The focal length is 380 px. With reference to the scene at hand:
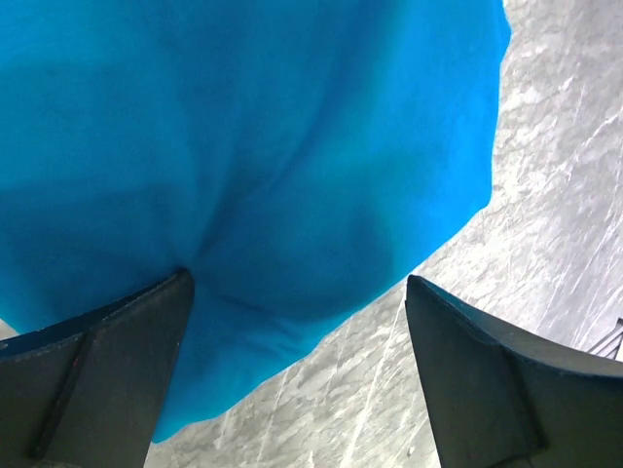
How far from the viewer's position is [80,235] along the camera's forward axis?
127mm

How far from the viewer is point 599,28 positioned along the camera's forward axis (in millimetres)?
259

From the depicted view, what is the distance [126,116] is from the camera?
12.3cm

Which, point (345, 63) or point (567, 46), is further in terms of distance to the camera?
point (567, 46)

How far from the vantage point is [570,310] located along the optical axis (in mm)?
422

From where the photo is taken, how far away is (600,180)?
34.6 centimetres

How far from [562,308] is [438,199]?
0.990ft

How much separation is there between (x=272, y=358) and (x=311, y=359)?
0.114ft

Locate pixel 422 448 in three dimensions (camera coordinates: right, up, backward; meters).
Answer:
(0.100, -0.188, -0.334)

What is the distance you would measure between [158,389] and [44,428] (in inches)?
2.08

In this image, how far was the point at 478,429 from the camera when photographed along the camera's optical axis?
84 mm

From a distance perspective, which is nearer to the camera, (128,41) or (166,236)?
(128,41)

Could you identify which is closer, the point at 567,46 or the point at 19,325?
the point at 19,325

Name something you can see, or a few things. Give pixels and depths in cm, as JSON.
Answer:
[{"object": "teal cloth", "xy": [293, 146], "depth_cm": 15.7}]

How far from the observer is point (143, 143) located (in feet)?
0.422

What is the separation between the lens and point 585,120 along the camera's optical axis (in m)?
0.292

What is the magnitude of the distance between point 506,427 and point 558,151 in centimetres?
28.1

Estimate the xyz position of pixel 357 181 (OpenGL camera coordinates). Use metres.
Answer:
(0.022, 0.025, -0.174)
